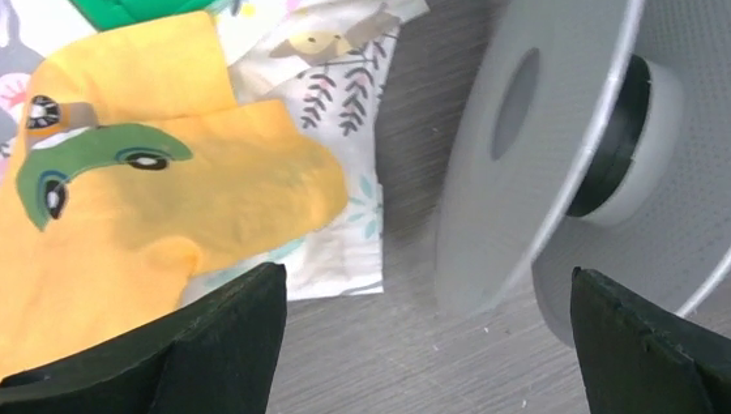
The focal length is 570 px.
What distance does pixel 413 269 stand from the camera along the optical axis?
35.3 centimetres

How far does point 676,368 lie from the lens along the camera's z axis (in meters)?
0.079

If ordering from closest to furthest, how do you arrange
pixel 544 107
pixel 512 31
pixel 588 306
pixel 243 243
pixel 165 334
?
pixel 165 334, pixel 588 306, pixel 544 107, pixel 243 243, pixel 512 31

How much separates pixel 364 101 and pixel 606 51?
191mm

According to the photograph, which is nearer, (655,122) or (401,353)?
(655,122)

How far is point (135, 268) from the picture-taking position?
0.782 feet

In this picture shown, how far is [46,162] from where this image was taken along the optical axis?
0.877ft

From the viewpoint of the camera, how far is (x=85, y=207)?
0.254 meters

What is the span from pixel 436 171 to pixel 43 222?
0.208 metres

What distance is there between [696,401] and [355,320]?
286 mm

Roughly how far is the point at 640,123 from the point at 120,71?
24.8 centimetres

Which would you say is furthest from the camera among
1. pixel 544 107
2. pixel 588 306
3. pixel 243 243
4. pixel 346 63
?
pixel 346 63

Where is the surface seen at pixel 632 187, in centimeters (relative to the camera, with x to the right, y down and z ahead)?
(11.1, -0.8, 22.2)

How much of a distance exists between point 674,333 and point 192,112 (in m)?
0.274

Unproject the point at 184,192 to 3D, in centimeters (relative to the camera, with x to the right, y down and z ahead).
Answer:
(-8.1, -0.6, 26.8)

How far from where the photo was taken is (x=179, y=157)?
0.952 feet

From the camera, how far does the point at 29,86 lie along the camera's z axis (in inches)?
11.54

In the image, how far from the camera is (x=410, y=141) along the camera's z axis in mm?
352

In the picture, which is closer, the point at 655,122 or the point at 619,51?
the point at 619,51

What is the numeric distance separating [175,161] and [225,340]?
19.3cm

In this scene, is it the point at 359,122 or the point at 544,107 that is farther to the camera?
the point at 359,122

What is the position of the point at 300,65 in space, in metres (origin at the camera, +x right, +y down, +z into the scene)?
(-0.036, -0.081, 0.331)

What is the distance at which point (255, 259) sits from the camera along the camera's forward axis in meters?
0.323
